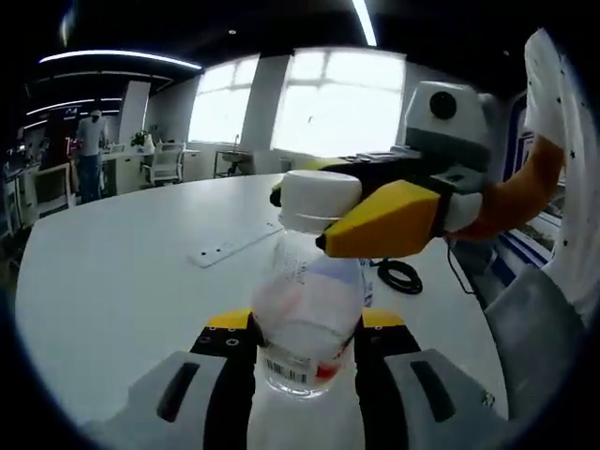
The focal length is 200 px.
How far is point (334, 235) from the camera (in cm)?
6.3
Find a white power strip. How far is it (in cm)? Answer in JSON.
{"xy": [209, 255], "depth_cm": 34.2}
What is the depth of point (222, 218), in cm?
51.5
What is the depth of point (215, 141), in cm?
331.3
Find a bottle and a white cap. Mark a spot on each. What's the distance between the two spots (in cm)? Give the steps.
Bottle: pixel (309, 297), depth ≈ 7.7 cm
White cap: pixel (317, 197), depth ≈ 6.8 cm
Difference in the image plane ≈ 4.0 cm
Depth difference = 7.7 - 6.8 = 0.9 cm
Total distance = √(difference in the image plane² + depth difference²) = √(4.0² + 0.9²) = 4.1 cm
